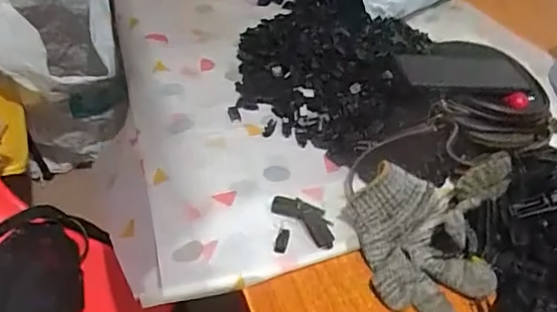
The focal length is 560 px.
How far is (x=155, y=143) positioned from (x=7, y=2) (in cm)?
62.0

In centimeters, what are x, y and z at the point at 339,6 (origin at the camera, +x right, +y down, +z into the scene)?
(10.4, -25.4, 95.0)

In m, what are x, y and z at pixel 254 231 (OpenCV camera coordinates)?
(-0.024, 0.075, 0.558)

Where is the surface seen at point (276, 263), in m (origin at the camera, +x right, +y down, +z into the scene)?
(-0.002, 0.102, 0.531)

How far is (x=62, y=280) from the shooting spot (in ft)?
2.278

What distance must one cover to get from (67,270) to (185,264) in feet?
0.811

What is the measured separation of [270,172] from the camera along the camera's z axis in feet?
2.113

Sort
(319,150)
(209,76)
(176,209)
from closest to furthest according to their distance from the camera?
(176,209)
(319,150)
(209,76)

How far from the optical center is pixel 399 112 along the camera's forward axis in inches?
27.48

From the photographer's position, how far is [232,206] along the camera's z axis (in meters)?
0.589

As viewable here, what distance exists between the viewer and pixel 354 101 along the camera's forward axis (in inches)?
29.37

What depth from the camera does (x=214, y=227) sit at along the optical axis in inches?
22.39

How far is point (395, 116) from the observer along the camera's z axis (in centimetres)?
69.8

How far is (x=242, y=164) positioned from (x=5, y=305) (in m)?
0.318

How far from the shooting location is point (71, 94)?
1.131 metres

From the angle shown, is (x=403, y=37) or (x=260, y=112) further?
(x=403, y=37)

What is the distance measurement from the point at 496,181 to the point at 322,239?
207 mm

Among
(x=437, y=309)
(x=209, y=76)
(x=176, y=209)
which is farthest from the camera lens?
(x=209, y=76)

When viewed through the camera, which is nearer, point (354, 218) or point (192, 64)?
point (354, 218)

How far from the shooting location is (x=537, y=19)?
1273mm

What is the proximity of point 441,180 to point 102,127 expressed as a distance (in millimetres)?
875

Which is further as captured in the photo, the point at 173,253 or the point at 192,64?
the point at 192,64

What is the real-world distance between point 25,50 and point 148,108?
1.644ft
